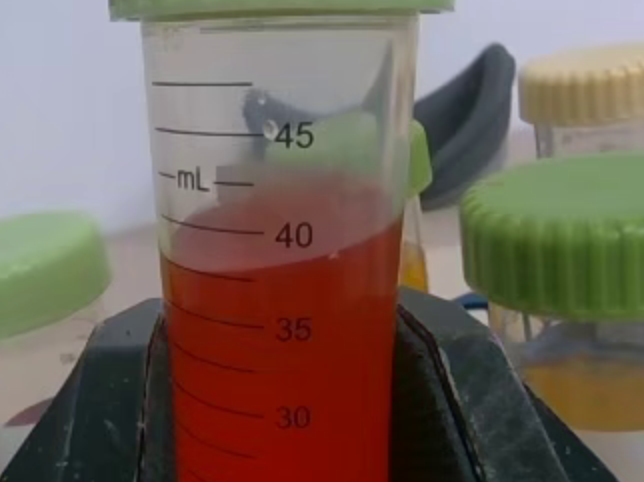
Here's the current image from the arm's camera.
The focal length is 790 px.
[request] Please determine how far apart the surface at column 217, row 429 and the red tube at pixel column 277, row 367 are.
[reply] 1 centimeter or so.
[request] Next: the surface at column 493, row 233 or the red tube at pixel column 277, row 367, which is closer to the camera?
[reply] It looks like the red tube at pixel column 277, row 367 is nearer.
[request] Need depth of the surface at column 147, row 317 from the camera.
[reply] The surface at column 147, row 317 sits about 9 centimeters away.
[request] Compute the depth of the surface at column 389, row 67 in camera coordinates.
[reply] Close to 7 centimeters.
